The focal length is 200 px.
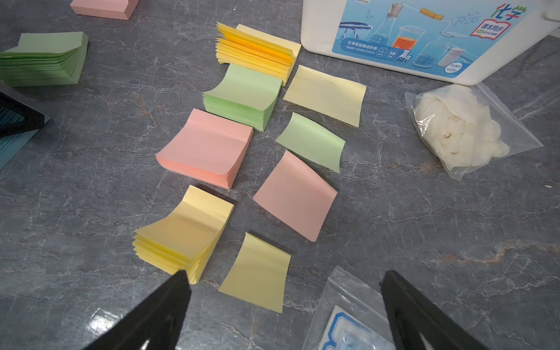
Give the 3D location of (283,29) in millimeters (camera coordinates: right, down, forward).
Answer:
(-3, -218, 327)

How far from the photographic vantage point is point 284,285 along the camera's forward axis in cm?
19.0

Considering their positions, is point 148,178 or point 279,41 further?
point 279,41

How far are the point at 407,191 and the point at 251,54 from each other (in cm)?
26.2

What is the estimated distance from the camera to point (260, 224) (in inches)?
8.60

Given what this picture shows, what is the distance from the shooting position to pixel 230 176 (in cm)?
21.5

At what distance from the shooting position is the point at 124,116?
254 mm

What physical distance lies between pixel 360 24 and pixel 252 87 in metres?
0.15

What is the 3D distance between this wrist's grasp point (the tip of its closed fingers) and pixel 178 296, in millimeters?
49

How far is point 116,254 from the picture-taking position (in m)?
0.20

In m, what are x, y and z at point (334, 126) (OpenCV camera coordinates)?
(0.068, -0.055, 0.267)

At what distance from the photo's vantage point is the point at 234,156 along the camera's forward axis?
22.6 centimetres

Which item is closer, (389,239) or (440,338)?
(440,338)

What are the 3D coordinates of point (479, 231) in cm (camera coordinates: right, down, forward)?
(22.4, 6.7, 22.6)

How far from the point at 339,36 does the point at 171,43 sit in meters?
0.25

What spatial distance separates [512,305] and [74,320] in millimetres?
422

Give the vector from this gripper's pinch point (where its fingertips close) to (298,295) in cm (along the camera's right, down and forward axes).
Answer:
(1.3, 6.5, 9.9)

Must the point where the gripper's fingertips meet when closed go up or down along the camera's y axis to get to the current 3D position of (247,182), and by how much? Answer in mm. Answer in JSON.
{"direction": "up", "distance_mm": 37}

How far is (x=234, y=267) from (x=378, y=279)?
0.15m

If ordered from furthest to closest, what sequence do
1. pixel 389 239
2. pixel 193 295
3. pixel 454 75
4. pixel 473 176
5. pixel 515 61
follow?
pixel 515 61 > pixel 454 75 > pixel 473 176 > pixel 389 239 > pixel 193 295

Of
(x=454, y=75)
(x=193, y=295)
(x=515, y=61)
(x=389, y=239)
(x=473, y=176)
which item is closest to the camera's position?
(x=193, y=295)

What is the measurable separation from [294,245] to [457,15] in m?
0.29

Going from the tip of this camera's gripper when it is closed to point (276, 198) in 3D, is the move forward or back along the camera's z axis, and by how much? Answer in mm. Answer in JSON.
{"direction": "forward", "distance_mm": 122}

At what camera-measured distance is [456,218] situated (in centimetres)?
23.0

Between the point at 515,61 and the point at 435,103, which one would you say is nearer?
the point at 435,103

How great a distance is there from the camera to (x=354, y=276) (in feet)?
0.65

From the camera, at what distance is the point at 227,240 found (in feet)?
0.69
